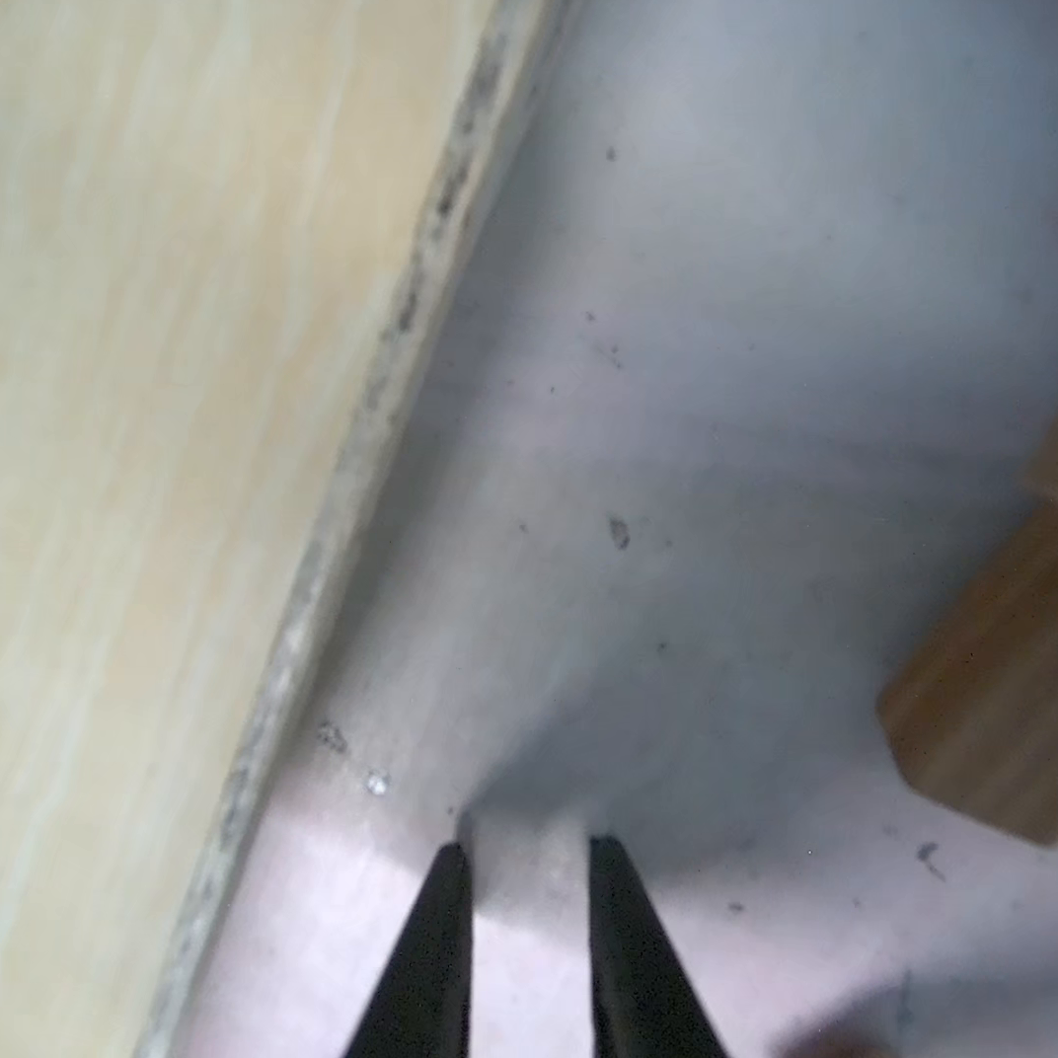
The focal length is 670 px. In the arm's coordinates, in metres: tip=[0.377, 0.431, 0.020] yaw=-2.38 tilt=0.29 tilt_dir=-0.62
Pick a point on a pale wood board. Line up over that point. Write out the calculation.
Pale wood board: pixel (20, 195)
Where the gripper would land: (517, 866)
Error right in the image ≈ -0.051 m
Error up in the image ≈ 0.082 m
Image right, in the arm's axes = (cos(yaw), sin(yaw)) = (cos(-2.38), sin(-2.38)) = (-0.724, -0.690)
Image up, in the arm's axes = (-sin(yaw), cos(yaw)) = (0.690, -0.724)
Move = error right · image right + error up · image up = -0.051 · (-0.724, -0.690) + 0.082 · (0.690, -0.724) = (0.094, -0.024) m
New position = tip + move = (0.377, 0.431) + (0.094, -0.024) = (0.471, 0.407) m
Length of the move = √(0.094² + (-0.024)²) = 0.097 m
Lined up already (within 0.02 m)? 0.097 ≥ 0.02, so no
